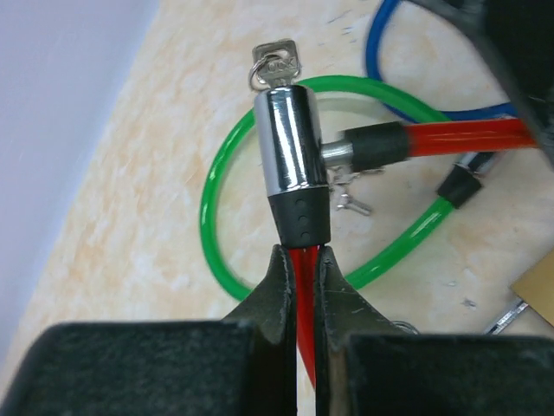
(1) Tell me the distance from the viewpoint to the black sleeve @ [377, 143]. I need it in centimetres.
Solution: About 14.0 cm.
(2) Looking at this photo, is the key @ [276, 62] farther from the camera than the point at [397, 362]? Yes or no?
Solution: Yes.
(3) Verify: the point at [144, 208] has smaller depth from the camera than the point at [31, 71]. Yes or no?
Solution: Yes.
(4) how far away is the point at [194, 285] from the camera in this shot
I need it in centimetres.
Solution: About 34.4 cm.
